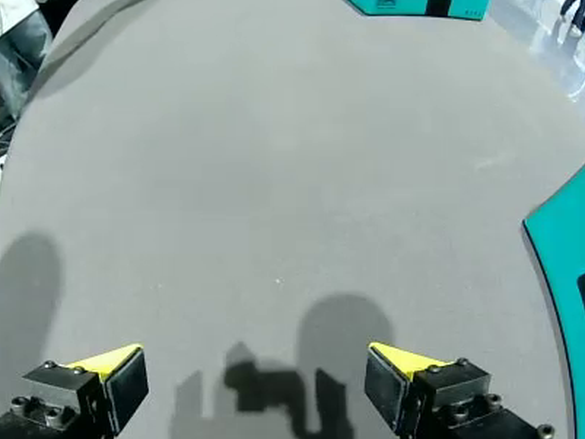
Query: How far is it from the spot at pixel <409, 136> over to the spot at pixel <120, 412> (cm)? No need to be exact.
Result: About 33 centimetres.
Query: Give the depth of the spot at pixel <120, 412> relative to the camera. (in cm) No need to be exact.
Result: About 8 centimetres.
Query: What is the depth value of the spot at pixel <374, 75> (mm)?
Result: About 355 millimetres.
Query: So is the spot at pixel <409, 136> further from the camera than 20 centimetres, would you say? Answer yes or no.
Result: Yes.
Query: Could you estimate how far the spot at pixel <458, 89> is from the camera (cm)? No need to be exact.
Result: About 35 centimetres.
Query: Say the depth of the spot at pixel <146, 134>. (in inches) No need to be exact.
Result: About 12 inches.
